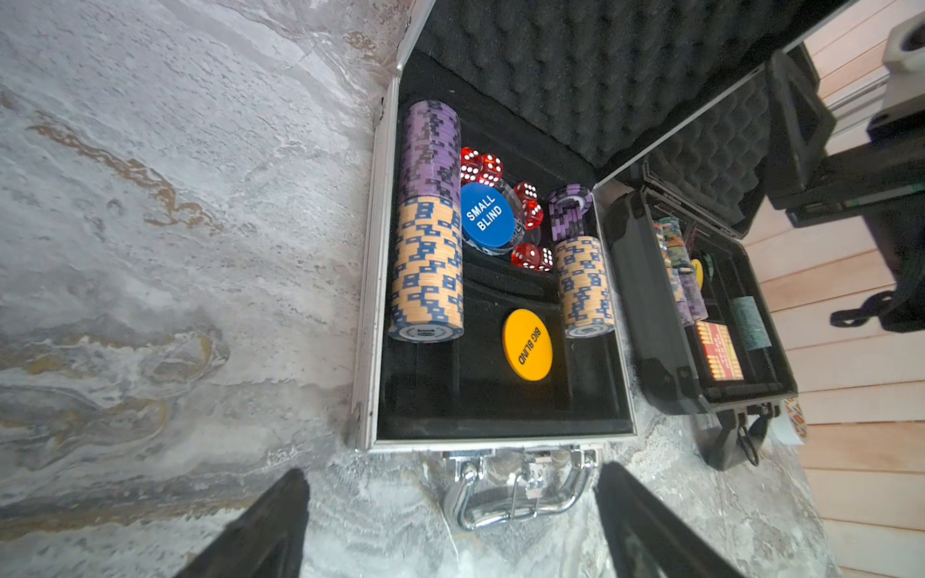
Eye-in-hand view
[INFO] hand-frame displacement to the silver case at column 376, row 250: left by 4.1 cm, up by 3.0 cm and forward by 10.0 cm
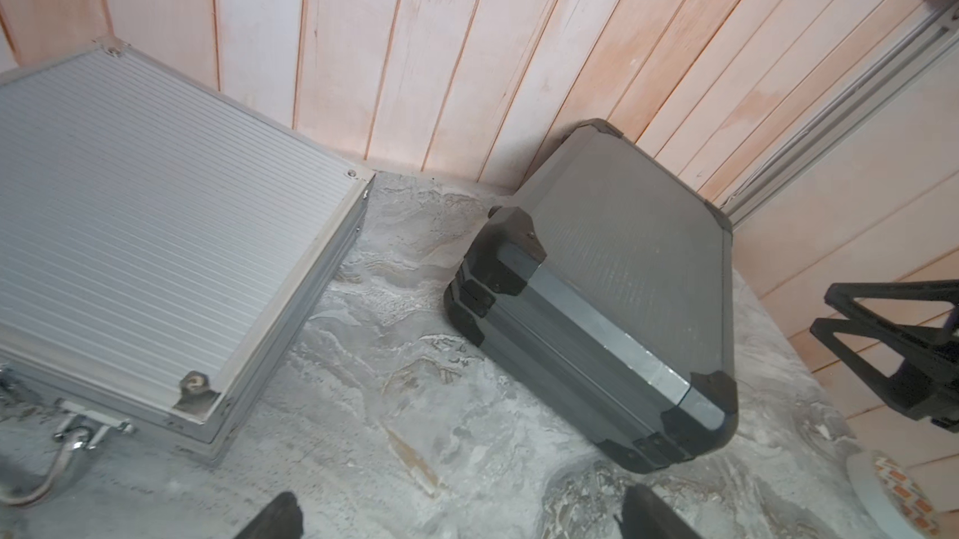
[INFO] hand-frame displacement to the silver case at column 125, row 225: left by 17.7 cm, up by 2.7 cm and forward by 13.0 cm
